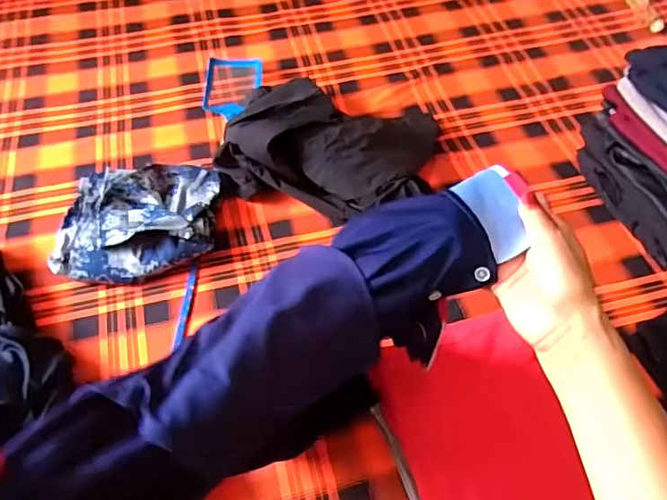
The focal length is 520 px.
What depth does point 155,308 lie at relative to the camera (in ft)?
2.832

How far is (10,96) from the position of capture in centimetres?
112.7

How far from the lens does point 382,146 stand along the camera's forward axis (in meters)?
0.933

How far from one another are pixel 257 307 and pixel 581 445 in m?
0.255

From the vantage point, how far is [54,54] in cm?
121.0

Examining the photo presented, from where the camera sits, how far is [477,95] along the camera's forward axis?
1170 millimetres

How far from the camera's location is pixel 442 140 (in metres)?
1.075

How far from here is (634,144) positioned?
3.043 ft

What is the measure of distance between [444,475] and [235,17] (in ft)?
3.817

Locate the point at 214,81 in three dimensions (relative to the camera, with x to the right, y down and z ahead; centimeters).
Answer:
(-27.2, -38.4, 116.3)

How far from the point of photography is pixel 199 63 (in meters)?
1.202

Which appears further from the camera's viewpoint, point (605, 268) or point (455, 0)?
point (455, 0)

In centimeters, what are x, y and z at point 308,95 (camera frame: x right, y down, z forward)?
(-5.3, -31.8, 105.7)

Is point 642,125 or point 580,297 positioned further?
point 642,125

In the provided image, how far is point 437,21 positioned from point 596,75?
1.295 ft

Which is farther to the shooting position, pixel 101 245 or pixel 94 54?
pixel 94 54

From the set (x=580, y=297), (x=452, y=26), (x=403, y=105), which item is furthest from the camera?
(x=452, y=26)

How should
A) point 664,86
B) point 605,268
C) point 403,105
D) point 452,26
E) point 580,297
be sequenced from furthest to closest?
point 452,26 → point 403,105 → point 605,268 → point 664,86 → point 580,297

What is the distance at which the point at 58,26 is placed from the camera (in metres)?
1.265

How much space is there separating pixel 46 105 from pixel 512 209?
1088 millimetres

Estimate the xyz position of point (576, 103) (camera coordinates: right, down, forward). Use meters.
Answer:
(0.516, -0.313, 1.123)

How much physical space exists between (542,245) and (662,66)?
2.143ft

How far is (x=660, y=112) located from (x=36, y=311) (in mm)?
1076
